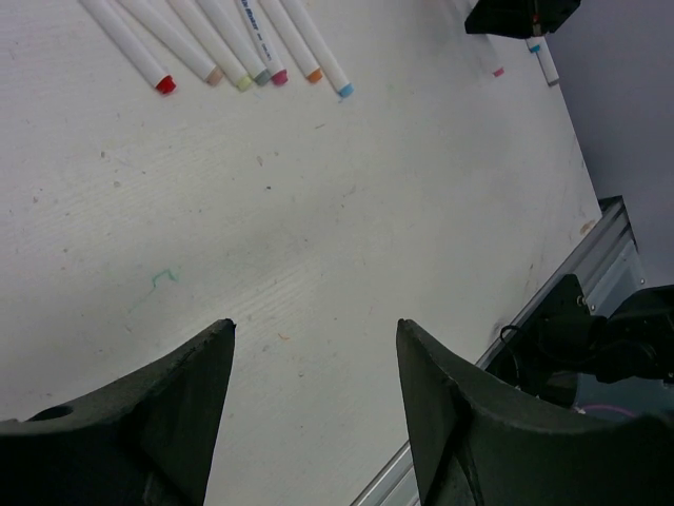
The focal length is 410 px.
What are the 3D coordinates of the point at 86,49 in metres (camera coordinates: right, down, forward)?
(-0.153, -0.123, 0.241)

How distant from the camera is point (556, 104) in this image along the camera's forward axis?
54.3 cm

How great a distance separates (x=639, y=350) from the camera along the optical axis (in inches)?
13.97

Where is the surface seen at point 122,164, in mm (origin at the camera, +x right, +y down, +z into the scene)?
(-135, -56, 249)

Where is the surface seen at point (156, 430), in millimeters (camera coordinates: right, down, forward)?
(-36, 34, 79)

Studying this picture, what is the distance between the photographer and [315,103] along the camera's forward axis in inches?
12.99

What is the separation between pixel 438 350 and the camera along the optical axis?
0.363 feet

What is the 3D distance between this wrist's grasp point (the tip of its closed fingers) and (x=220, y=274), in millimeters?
151

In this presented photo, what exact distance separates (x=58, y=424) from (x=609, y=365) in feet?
1.432

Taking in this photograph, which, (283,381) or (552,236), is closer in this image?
(283,381)

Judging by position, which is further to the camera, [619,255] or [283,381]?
[619,255]

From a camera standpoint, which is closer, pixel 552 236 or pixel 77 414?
pixel 77 414

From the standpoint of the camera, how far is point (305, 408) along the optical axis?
308 millimetres

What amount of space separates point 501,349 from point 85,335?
384 mm

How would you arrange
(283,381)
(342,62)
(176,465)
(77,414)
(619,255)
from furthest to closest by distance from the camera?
(619,255)
(342,62)
(283,381)
(176,465)
(77,414)

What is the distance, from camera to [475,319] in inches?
16.66

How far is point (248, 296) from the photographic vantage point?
0.288 m

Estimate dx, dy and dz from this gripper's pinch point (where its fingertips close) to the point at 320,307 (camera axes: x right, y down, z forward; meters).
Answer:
(-0.010, 0.015, 0.172)

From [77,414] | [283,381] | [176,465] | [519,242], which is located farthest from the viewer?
[519,242]

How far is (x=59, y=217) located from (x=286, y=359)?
0.558 ft

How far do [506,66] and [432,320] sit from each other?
320mm

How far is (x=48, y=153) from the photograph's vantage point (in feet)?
0.747

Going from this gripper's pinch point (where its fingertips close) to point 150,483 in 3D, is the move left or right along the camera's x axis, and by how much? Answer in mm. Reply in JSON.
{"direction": "left", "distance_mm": 28}

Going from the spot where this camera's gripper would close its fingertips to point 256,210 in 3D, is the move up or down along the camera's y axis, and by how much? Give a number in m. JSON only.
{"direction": "up", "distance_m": 0.057}

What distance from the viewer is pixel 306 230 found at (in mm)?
318

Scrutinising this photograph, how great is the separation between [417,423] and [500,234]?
0.381 metres
